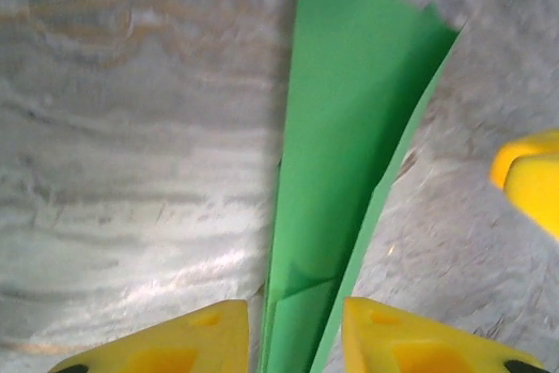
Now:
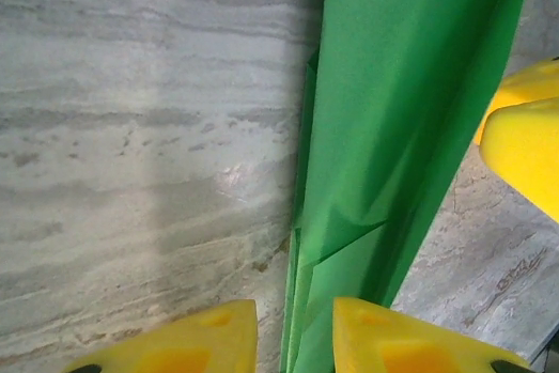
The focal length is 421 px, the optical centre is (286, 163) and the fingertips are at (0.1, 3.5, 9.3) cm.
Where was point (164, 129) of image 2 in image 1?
[183, 205]
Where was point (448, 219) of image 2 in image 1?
[398, 283]
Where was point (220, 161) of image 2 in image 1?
[218, 227]
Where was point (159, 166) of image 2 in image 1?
[179, 228]
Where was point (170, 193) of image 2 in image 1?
[184, 247]
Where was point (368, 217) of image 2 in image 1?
[319, 271]
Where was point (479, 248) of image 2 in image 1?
[431, 311]
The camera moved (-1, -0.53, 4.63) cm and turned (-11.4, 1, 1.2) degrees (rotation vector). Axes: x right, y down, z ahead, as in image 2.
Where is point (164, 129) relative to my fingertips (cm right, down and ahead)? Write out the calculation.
Same point in image 1: (183, 205)
Lens distortion: small, but there's too little parallax to triangulate reliably
Estimated depth ≈ 7.4 cm
Right of the camera = (x - centre x) · depth / focal length = (164 - 286) · 7.4 / 421 = -2.1 cm
Down from the camera = (y - centre y) · depth / focal length = (129 - 163) · 7.4 / 421 = -0.6 cm
Offset = (right, down, depth) - fingertips = (-2.1, -0.6, 7.4) - (0.1, 3.5, 9.3) = (-2.2, -4.1, -1.9) cm
Would the fingertips close on that exact spot? no
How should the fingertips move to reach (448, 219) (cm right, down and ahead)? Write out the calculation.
Same point in image 1: (398, 283)
Lens distortion: small
Corrected for the turn = (398, 283) rotated by (11.4, -1, -1.2) degrees = (388, 194)
Disparity in x = 388 - 448 = -60 px
Pixels from centre = 388 - 286 = 102 px
Depth = (focal length · move right - pixels from centre · move ahead) / disparity = (421 · (-1) - 102 · 4.63) / (-60) = (-421 - 472.26) / (-60) = -893.26 / (-60) = 14.9 cm
Right of the camera = (x - centre x) · depth / focal length = (448 - 286) · 14.9 / 421 = 5.7 cm
Down from the camera = (y - centre y) · depth / focal length = (219 - 163) · 14.9 / 421 = 2.0 cm
Offset = (right, down, depth) - fingertips = (5.7, 2.0, 14.9) - (0.1, 3.5, 9.3) = (5.6, -1.5, 5.6) cm
Would the fingertips close on that exact spot? no
